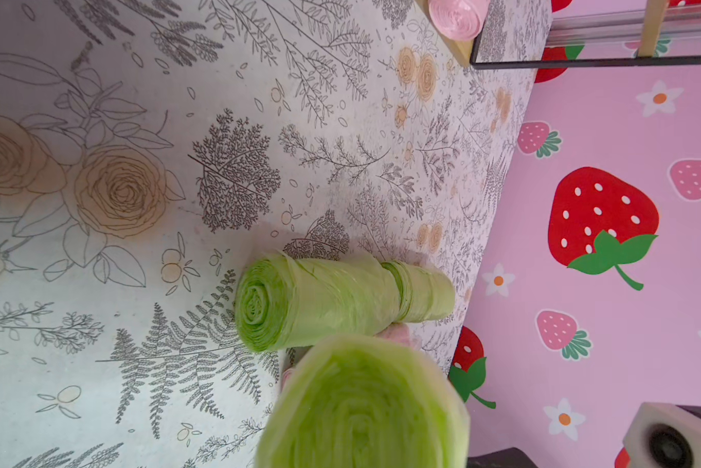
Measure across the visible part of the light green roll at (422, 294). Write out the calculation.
Real span ≈ 5.8 cm
Edge pixels: (415, 266), (429, 320)
Span in pixels = √((429 − 415)² + (320 − 266)²) = 56 px
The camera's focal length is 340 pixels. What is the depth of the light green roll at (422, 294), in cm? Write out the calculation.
Depth = focal length × real span ÷ span in pixels = 340 × 5.8 ÷ 56 = 35.2 cm
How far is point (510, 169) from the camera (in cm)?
68.0
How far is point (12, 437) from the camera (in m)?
0.146
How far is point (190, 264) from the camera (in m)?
0.191
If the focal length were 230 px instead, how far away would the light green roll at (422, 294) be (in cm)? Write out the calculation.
Depth = focal length × real span ÷ span in pixels = 230 × 5.8 ÷ 56 = 23.8 cm
